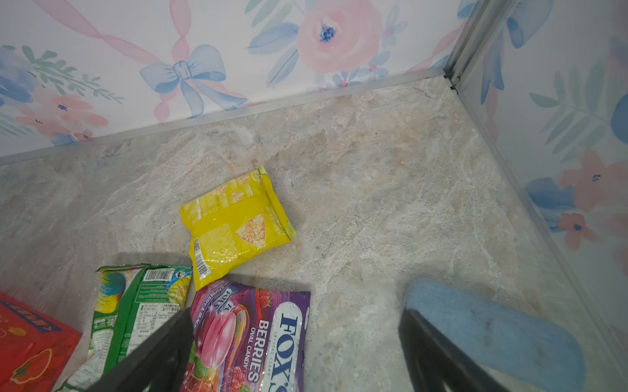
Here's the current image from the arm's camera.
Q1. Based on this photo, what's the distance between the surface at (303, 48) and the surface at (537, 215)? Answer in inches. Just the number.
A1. 17.5

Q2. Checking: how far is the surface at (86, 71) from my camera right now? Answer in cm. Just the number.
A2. 36.1

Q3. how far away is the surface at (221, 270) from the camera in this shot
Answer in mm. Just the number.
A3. 286

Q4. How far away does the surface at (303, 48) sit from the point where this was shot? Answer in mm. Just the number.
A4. 379

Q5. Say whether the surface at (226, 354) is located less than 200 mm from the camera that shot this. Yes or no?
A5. no

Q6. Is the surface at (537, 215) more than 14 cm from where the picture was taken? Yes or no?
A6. yes

